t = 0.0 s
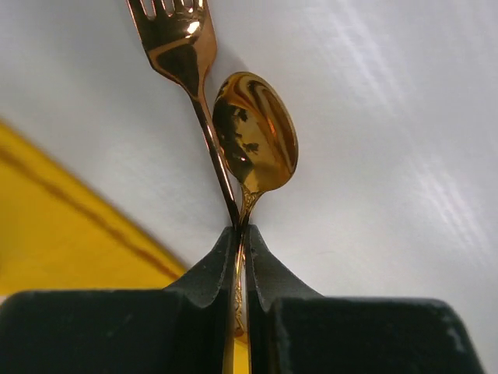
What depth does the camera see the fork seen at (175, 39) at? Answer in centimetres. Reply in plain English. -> About 9.9 centimeters from the camera.
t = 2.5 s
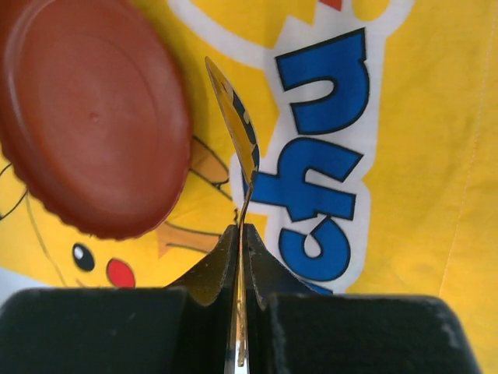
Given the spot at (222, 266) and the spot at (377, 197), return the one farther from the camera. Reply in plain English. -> The spot at (377, 197), it's more distant.
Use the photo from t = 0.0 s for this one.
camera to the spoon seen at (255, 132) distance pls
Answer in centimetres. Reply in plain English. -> It's 11.4 centimeters away.
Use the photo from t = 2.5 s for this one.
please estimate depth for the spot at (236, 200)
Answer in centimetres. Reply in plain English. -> That's 19.6 centimeters.
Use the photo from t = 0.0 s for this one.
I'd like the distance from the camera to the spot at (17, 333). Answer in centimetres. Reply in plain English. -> I'd say 3.1 centimeters.
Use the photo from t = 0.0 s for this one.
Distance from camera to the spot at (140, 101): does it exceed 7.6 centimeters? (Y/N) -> Y.
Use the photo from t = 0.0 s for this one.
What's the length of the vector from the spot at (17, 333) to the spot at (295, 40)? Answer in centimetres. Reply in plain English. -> 10.7 centimeters
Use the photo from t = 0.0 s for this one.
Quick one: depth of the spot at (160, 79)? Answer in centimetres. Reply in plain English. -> Approximately 11.0 centimeters.
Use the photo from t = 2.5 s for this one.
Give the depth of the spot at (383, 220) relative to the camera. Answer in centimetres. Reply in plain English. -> Roughly 16.2 centimeters.
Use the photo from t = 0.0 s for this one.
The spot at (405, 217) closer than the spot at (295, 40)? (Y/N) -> N.
